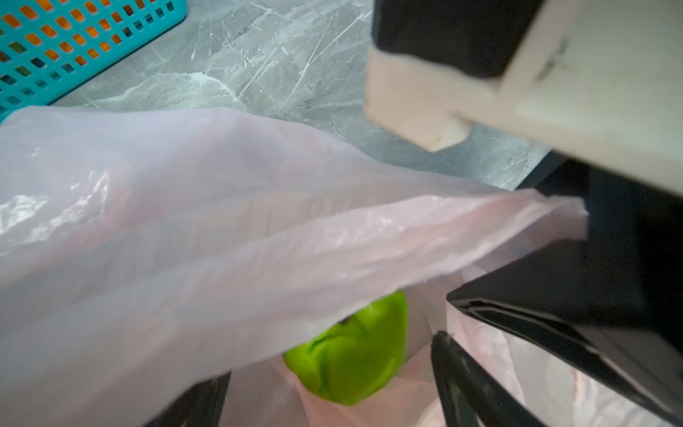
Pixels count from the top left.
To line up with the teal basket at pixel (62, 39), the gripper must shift left.
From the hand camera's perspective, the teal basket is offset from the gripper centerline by 11 centimeters up.
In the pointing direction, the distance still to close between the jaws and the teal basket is 15 centimeters.
